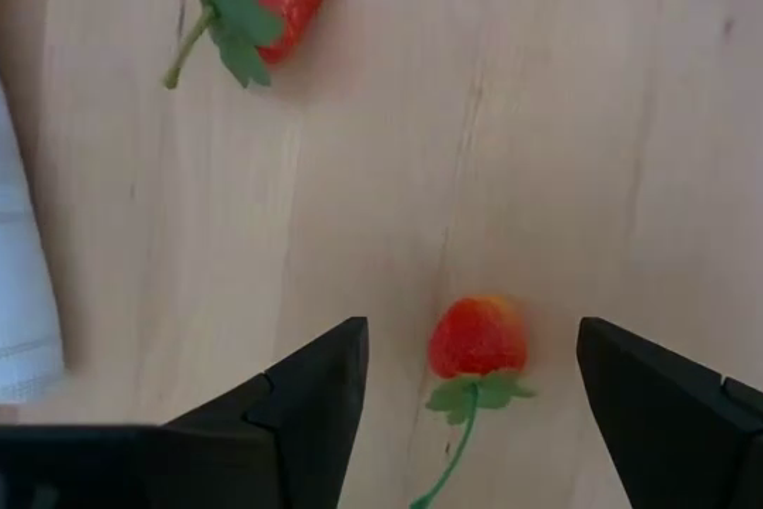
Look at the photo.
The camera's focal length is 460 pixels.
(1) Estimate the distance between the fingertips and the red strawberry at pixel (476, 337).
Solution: around 1.6 centimetres
